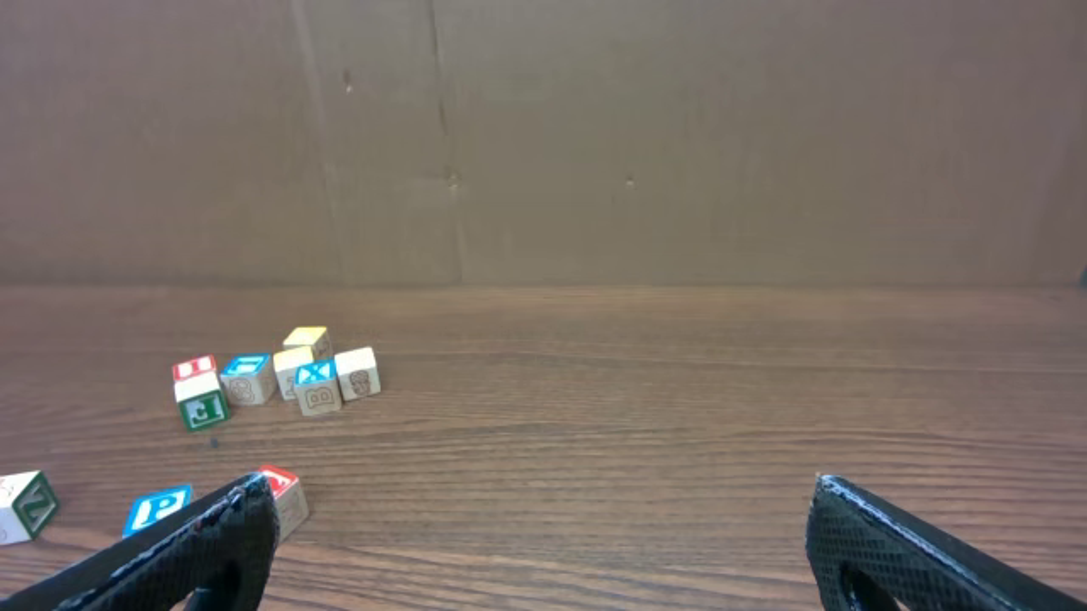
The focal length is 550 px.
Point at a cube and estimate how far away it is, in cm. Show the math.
Location: (247, 375)
Opposite edges: (248, 355), (248, 404)
Size in pixels = 404 − 355 = 49 px
Actual size ≈ 4.0 cm
Distance = focal length × actual size ÷ size in pixels = 550 × 4.0 ÷ 49 = 44.9 cm
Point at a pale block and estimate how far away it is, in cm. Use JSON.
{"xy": [296, 357], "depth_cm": 45.6}
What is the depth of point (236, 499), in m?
0.084
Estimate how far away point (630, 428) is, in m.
0.400
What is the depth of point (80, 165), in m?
0.657
